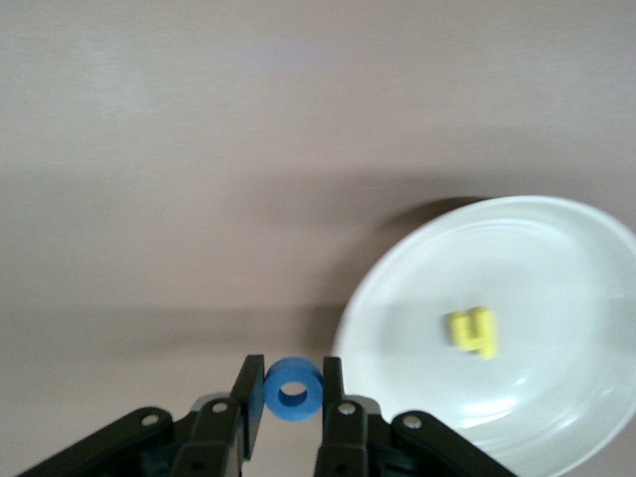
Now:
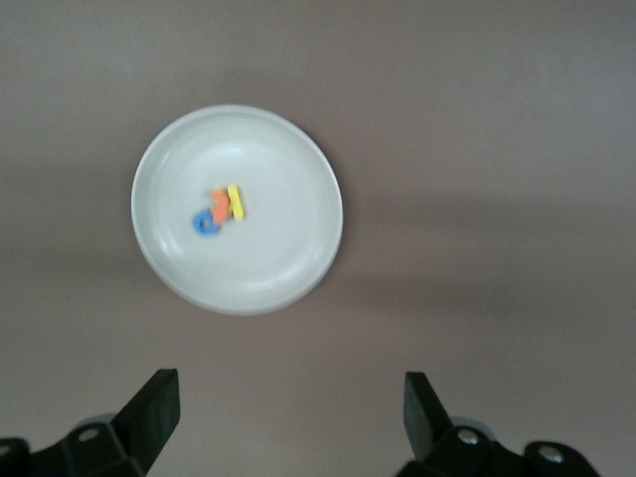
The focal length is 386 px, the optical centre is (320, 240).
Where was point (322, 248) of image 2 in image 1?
[611, 388]
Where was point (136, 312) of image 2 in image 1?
out of view
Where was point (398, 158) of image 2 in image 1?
out of view
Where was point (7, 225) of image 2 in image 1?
[107, 394]
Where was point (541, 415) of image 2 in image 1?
out of view
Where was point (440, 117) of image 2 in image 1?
out of view
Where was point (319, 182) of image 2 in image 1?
[618, 293]
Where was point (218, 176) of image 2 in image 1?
[457, 295]
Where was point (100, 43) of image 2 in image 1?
[278, 102]
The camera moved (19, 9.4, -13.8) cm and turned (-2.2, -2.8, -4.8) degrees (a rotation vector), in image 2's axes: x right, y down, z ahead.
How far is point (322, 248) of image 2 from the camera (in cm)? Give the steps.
Same point in image 1: (611, 388)
Lens distortion: small
Corrected for the turn = (611, 388) rotated by (2.2, 2.8, 4.8) degrees = (624, 402)
Shift in x = 624 − 322 = 302 px
Pixels from centre = 624 − 320 = 304 px
Depth = (focal length × move right − pixels from centre × move ahead) / shift = (386 × 19 − 304 × (-13.8)) / 302 = (7334 − (-4195.2)) / 302 = 11529.2 / 302 = 38.2 cm
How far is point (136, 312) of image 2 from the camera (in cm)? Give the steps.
Same point in image 1: out of view, so can't triangulate
Estimated depth ≈ 42.0 cm
